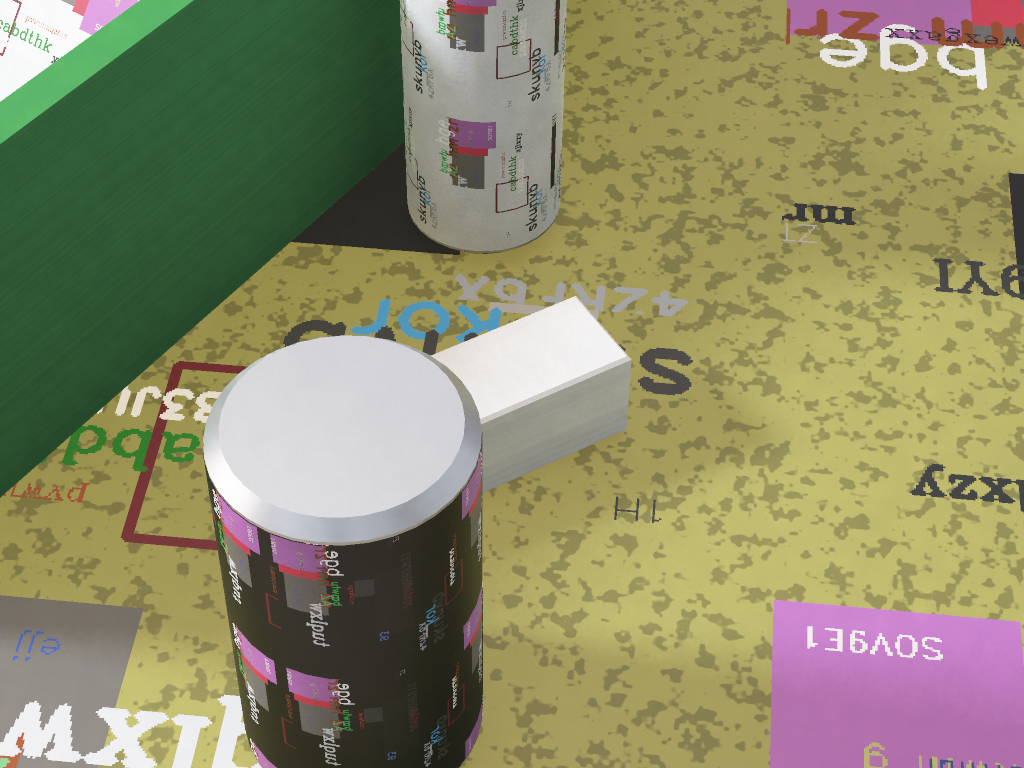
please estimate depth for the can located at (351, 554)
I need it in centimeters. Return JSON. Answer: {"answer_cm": 46.7}
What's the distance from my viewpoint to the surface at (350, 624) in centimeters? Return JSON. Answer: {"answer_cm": 48.6}
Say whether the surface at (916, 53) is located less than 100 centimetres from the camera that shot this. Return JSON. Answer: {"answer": true}
